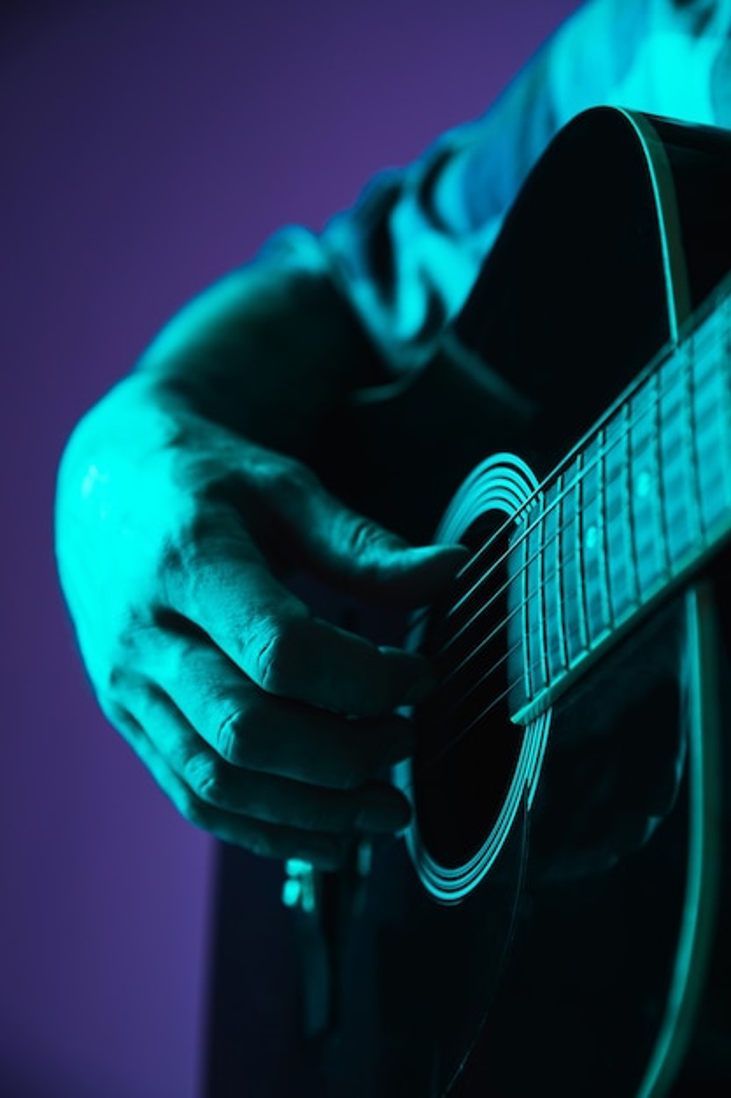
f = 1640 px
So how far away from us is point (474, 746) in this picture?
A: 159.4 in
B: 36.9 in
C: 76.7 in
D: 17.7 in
D
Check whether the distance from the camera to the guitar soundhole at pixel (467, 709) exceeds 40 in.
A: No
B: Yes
A
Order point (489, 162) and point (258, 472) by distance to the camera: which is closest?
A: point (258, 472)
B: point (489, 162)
A
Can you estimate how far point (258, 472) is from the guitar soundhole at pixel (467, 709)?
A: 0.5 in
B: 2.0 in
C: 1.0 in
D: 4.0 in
D
